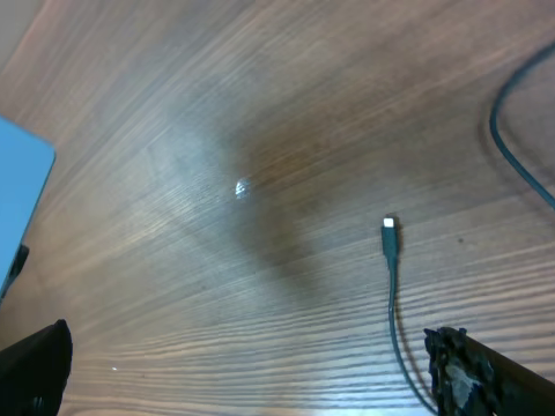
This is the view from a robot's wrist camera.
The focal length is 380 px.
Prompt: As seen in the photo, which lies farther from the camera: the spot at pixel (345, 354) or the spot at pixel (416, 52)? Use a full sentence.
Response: As for the spot at pixel (345, 354) and the spot at pixel (416, 52), the farther away is the spot at pixel (345, 354).

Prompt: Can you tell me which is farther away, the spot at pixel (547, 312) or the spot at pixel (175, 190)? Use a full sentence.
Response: Measured from the camera, the farther of the spot at pixel (547, 312) and the spot at pixel (175, 190) is the spot at pixel (175, 190).

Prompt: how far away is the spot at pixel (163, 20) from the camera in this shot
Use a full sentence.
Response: From the lens, the spot at pixel (163, 20) is about 401 millimetres away.

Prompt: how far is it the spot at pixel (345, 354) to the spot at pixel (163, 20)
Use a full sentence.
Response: Measured point to point, the spot at pixel (345, 354) and the spot at pixel (163, 20) are 389 millimetres apart.

